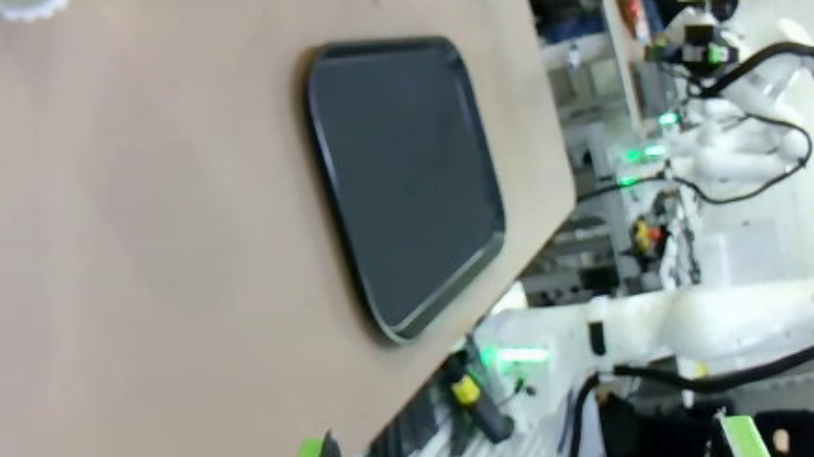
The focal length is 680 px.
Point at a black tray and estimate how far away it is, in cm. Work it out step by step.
Location: (392, 110)
Edges: (373, 41), (444, 306)
Apparent size = sqrt((444 - 373)**2 + (306 - 41)**2) = 274 px
Actual size ~ 26.1 cm
Depth = focal length * actual size / apparent size = 680 * 26.1 / 274 = 64.8 cm
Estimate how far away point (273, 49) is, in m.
0.489
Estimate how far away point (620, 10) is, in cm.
234.0
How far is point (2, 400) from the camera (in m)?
0.248
